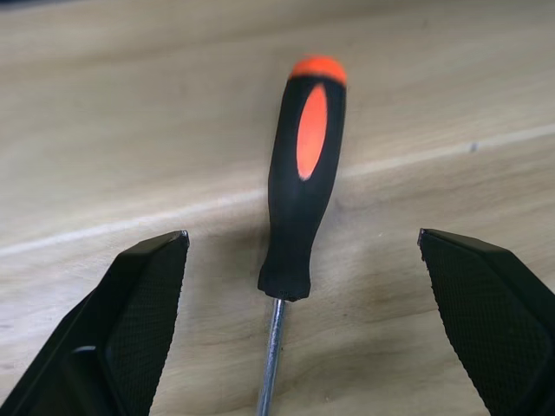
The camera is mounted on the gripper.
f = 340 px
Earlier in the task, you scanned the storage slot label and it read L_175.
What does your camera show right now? A screwdriver with a black and orange handle lies on a light wood-grain surface, with dark gripper fingers on either side.
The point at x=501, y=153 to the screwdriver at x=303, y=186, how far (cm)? 8.9 cm
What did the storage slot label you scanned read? The storage slot label read L_175.
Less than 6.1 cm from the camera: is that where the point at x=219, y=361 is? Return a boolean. false
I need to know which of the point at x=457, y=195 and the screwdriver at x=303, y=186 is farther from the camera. the point at x=457, y=195
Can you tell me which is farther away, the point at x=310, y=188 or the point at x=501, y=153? the point at x=501, y=153
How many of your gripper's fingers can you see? Two fingers
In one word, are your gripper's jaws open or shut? Open
